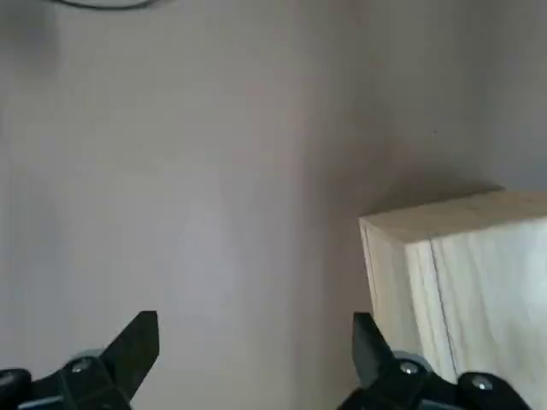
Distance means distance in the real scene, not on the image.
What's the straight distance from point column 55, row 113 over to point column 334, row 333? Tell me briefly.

Best guess: 58.7 cm.

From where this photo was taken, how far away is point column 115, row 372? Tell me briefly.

I'd say 10.6 cm.

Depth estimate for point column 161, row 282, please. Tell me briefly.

Depth: 55.9 cm.

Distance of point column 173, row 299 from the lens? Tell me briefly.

Somewhere near 56.1 cm.

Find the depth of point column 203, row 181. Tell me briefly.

The depth is 54.2 cm.

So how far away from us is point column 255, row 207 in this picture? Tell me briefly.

Point column 255, row 207 sits about 54.5 cm away.

